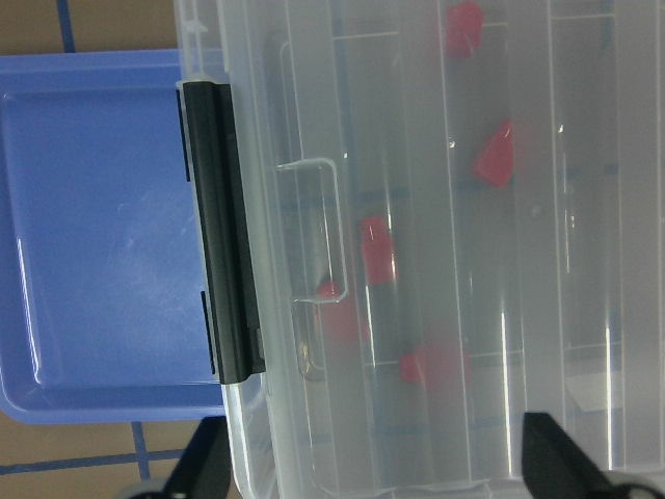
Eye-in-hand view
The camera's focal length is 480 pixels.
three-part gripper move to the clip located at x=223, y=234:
8 cm left, then 5 cm up, then 12 cm forward
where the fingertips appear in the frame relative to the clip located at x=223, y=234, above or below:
below
